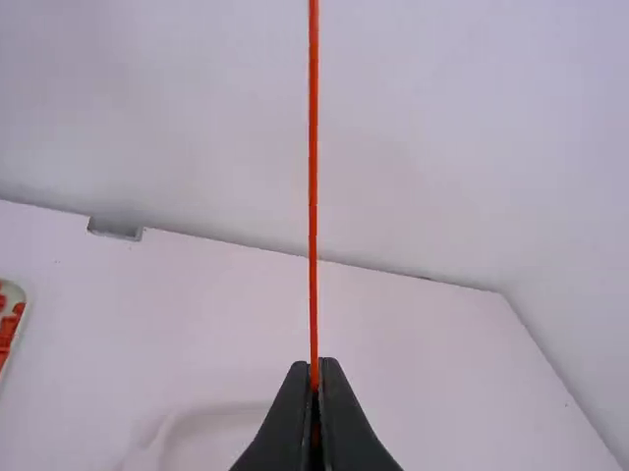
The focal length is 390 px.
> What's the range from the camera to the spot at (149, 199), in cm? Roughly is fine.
53 cm
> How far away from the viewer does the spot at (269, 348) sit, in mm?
483 mm
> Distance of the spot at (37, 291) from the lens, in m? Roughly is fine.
0.40 m
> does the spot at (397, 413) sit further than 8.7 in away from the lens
yes
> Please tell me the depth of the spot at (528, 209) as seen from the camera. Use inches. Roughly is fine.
29 in
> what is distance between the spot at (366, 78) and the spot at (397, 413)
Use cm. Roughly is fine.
43 cm
